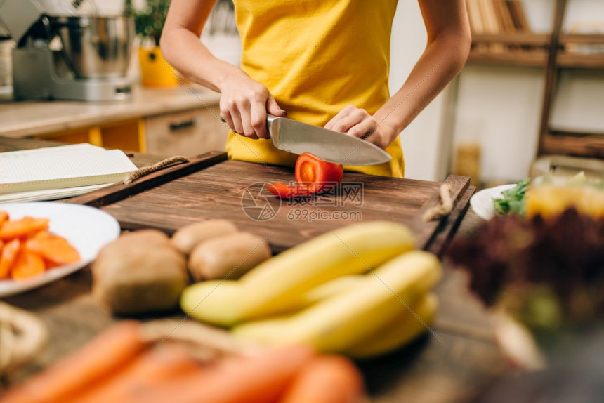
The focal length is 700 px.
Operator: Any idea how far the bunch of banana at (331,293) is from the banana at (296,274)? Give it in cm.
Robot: roughly 3.4 cm
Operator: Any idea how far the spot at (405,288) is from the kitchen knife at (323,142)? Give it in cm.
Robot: roughly 37.8 cm
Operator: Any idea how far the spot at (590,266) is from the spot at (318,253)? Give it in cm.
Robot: roughly 20.4 cm
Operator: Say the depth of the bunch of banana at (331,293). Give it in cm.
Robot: roughly 56.5 cm
